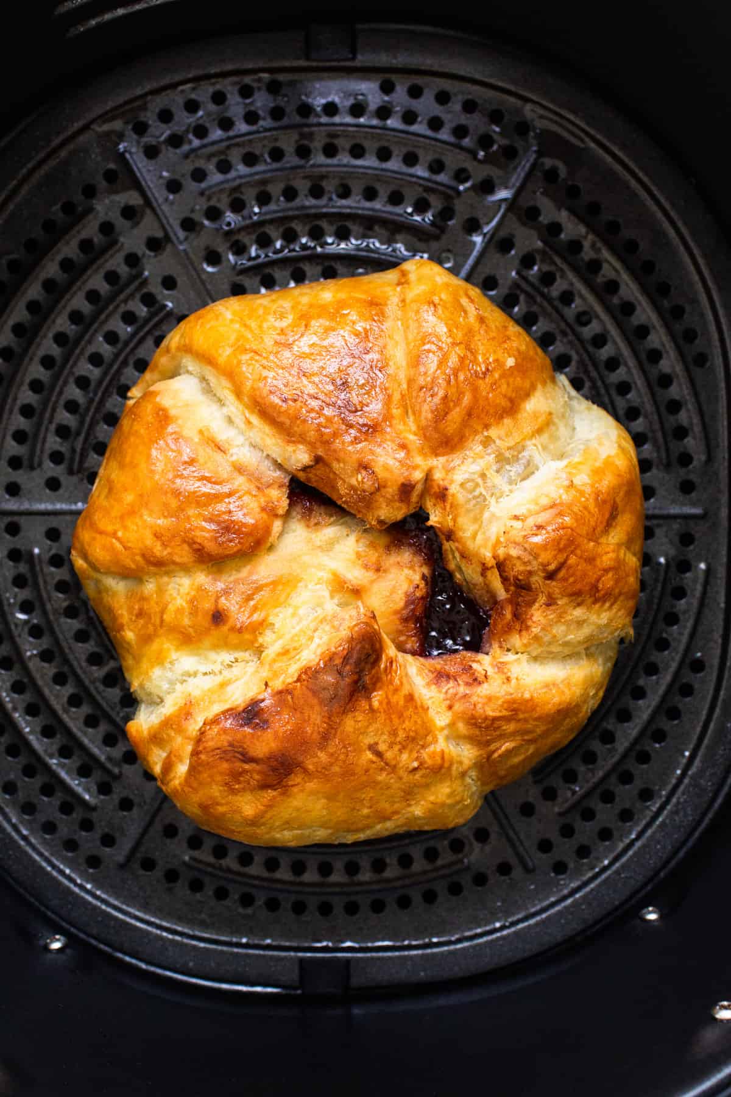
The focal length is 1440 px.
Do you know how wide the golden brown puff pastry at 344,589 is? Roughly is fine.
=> Best guess: 6 inches.
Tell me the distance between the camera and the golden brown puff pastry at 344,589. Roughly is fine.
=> About 14 inches from the camera.
